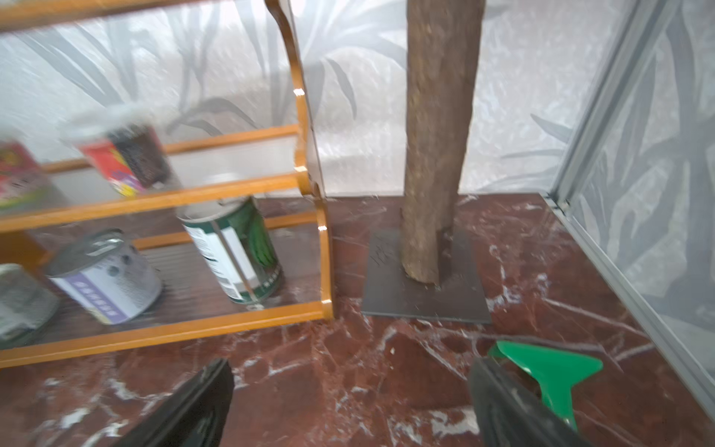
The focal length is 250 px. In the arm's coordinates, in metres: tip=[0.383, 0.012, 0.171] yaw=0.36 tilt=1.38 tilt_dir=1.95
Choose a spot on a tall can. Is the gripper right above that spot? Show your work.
Tall can: at (235, 252)
Going straight down, the gripper lands: below the image
Offset right in the image ≈ -0.130 m
Offset up in the image ≈ 0.146 m
Image right, in the arm's axes = (cos(yaw), sin(yaw)) = (cos(0.36), sin(0.36)) = (0.936, 0.352)
Image up, in the arm's axes = (-sin(yaw), cos(yaw)) = (-0.352, 0.936)
Move = offset right × image right + offset up × image up = -0.130 × (0.936, 0.352) + 0.146 × (-0.352, 0.936) = (-0.173, 0.091) m
Target = tip + move = (0.383, 0.012) + (-0.173, 0.091) = (0.210, 0.103) m
Distance to move = √((-0.173)² + 0.091²) = 0.195 m
Lined up (within 0.02 m)? 0.195 ≥ 0.02, so no
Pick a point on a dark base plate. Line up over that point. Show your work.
Dark base plate: at (425, 297)
Going straight down, the gripper lands: below the image
Offset right in the image ≈ 0.070 m
Offset up in the image ≈ 0.146 m
Image right, in the arm's axes = (cos(yaw), sin(yaw)) = (cos(0.36), sin(0.36)) = (0.936, 0.352)
Image up, in the arm's axes = (-sin(yaw), cos(yaw)) = (-0.352, 0.936)
Move = offset right × image right + offset up × image up = 0.070 × (0.936, 0.352) + 0.146 × (-0.352, 0.936) = (0.014, 0.161) m
Target = tip + move = (0.383, 0.012) + (0.014, 0.161) = (0.397, 0.173) m
Distance to move = √(0.014² + 0.161²) = 0.162 m
Lined up before the move (within 0.02 m)? 0.162 ≥ 0.02, so no
